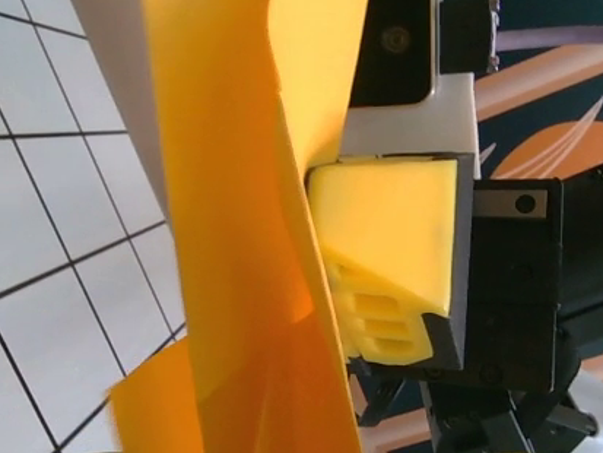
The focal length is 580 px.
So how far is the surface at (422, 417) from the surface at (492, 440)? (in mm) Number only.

485

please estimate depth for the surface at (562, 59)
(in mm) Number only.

613

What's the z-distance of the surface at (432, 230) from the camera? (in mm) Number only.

121

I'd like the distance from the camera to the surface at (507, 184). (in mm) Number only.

189

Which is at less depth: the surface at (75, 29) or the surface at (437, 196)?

surface at (437, 196)

